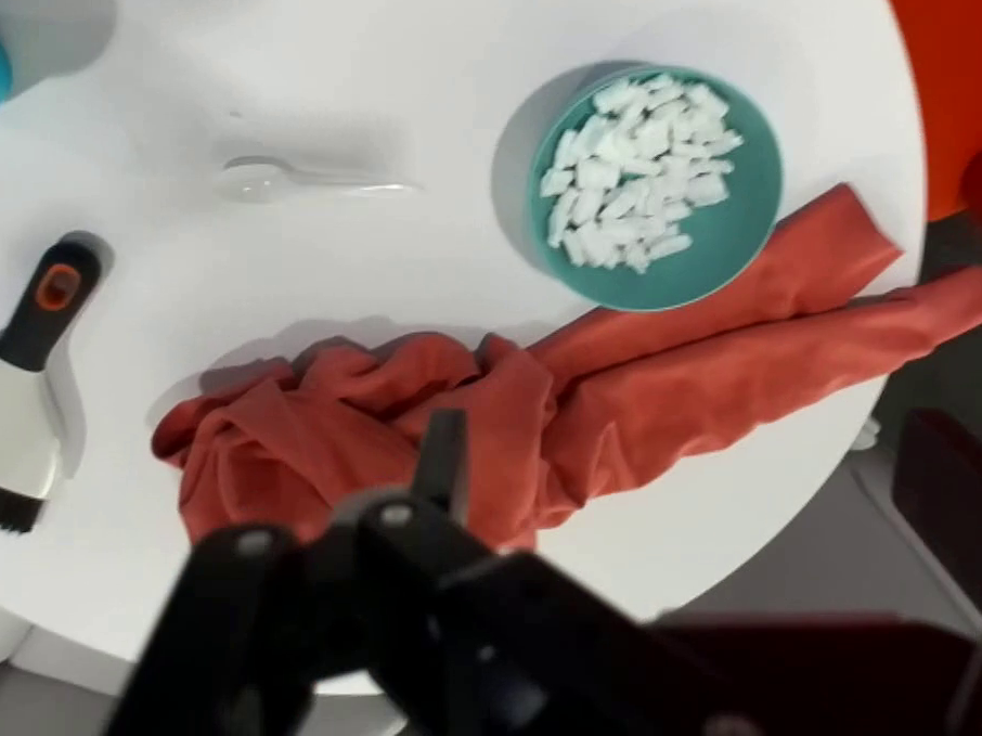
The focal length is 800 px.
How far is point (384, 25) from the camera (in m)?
0.501
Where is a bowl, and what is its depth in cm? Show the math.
Location: (748, 193)
Edge pixels: (531, 255), (768, 121)
Span in the image = √((768 - 531)² + (255 - 121)²) = 272 px
Real span ≈ 18.4 cm
Distance from the camera = focal length × real span / span in the image = 800 × 18.4 / 272 = 54.1 cm
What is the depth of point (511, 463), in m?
0.592
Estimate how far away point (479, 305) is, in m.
0.622
